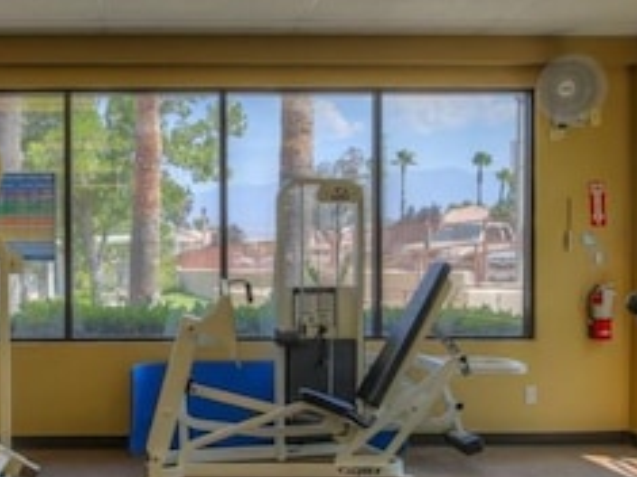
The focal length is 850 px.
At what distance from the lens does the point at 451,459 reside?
17.0ft

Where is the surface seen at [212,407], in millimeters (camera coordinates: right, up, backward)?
(-645, -1024, -5047)

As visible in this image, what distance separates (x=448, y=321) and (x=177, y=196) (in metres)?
1.91

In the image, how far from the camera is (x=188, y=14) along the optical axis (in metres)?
4.78

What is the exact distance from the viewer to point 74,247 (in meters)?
5.13

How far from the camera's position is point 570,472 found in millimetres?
4934

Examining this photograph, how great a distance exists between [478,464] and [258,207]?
1990 millimetres

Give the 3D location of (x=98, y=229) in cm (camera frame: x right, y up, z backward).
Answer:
(-138, 6, -517)

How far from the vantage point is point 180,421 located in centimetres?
451

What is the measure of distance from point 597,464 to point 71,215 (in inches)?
134

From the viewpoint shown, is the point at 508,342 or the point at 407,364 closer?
the point at 407,364

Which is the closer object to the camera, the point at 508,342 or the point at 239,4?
the point at 239,4

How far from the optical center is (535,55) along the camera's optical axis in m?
5.68

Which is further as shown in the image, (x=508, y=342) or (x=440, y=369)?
(x=508, y=342)

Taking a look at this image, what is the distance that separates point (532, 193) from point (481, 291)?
2.23ft

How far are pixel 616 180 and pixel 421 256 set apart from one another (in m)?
1.26

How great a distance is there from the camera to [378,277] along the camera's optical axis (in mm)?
5614

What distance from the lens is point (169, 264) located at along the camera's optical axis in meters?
5.27

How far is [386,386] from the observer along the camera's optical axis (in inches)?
180

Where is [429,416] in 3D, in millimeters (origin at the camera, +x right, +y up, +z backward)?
(627, -1064, -5230)

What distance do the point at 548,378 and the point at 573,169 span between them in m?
1.31
